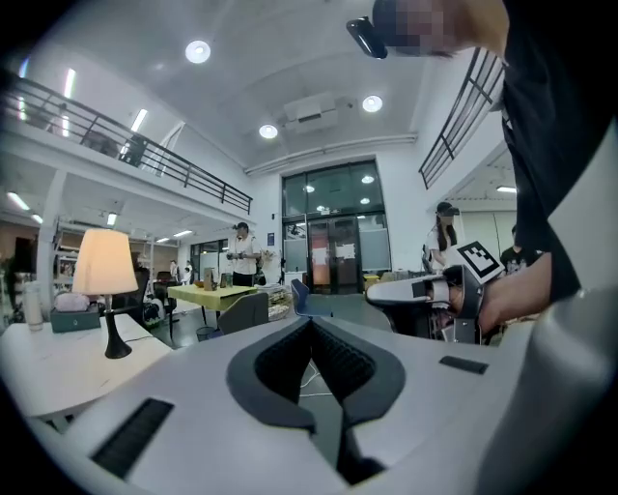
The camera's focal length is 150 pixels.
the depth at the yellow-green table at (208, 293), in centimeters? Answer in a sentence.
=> In this image, the depth of the yellow-green table at (208, 293) is roughly 135 cm.
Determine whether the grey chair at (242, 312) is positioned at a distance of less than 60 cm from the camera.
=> No.
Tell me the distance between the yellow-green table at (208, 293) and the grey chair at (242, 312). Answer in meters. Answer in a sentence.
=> A straight line from the yellow-green table at (208, 293) to the grey chair at (242, 312) would be 0.77 m long.
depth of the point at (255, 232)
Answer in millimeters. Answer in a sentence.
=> The point at (255, 232) appears at a camera distance of 5214 mm.
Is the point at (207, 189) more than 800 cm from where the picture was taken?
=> No.
